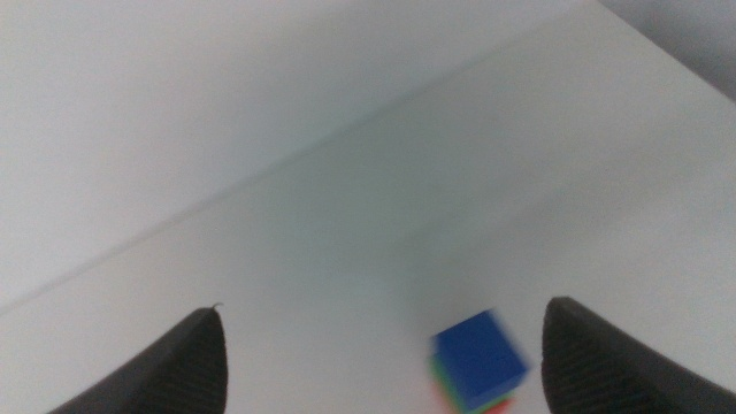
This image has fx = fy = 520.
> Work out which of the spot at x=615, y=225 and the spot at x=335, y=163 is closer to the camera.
The spot at x=615, y=225
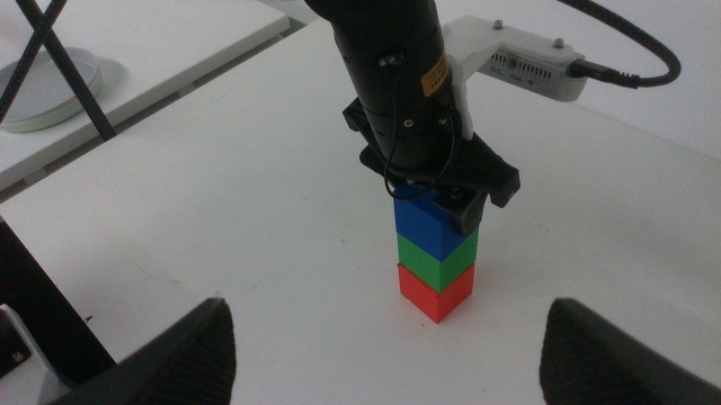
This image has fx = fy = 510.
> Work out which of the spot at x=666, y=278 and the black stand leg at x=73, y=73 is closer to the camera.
The spot at x=666, y=278
